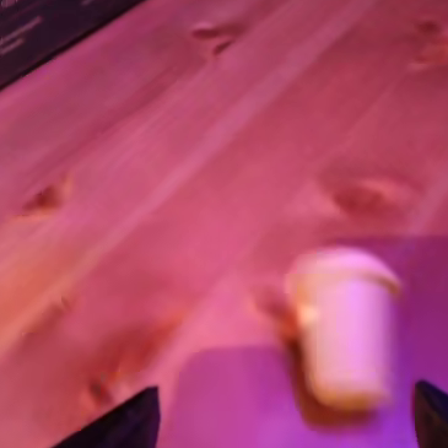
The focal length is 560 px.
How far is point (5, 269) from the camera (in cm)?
22.0
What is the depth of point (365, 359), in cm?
17.1
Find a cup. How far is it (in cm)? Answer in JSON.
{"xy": [344, 291], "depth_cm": 17.8}
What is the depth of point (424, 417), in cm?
12.1
